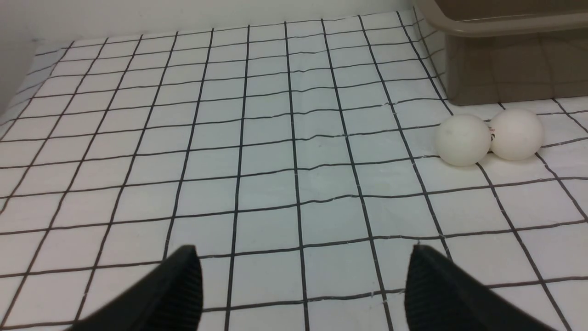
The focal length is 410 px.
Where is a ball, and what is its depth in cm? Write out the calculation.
Location: (462, 140)
Edges: (463, 114), (463, 166)
Apparent size = 166 - 114 = 52 px
Real size ≈ 3.9 cm
Distance from the camera = focal length · real size / apparent size = 410 · 3.9 / 52 = 30.8 cm
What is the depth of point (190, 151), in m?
0.368
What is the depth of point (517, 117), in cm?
31.0
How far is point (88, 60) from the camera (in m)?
0.513
